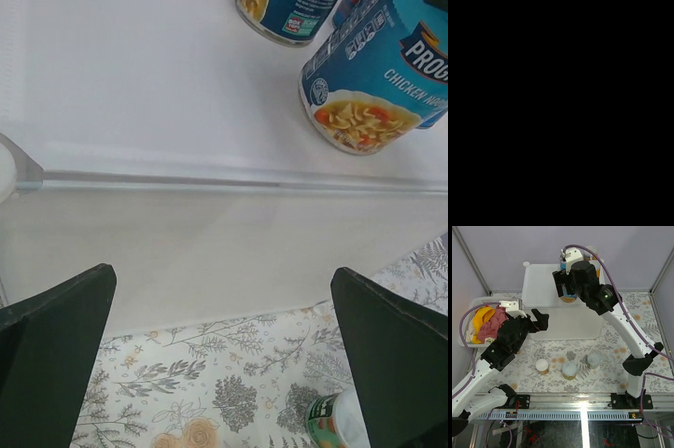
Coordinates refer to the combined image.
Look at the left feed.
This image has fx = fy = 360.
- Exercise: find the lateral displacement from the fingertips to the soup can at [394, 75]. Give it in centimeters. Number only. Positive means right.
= 9.4
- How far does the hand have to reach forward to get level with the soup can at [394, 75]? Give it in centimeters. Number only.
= 10.7
